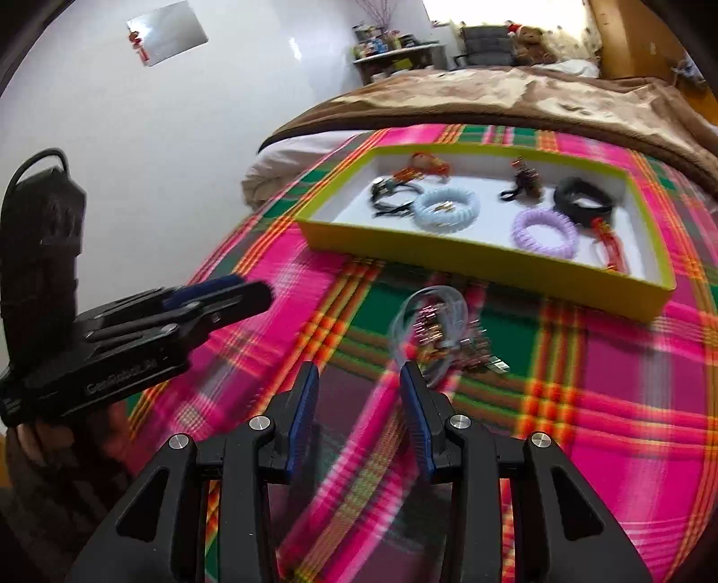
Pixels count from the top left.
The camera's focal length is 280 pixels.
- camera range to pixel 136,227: 91.7 cm.
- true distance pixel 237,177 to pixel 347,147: 120.2 cm.
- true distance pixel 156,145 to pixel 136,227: 39.4 cm.
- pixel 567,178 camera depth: 16.7 cm.
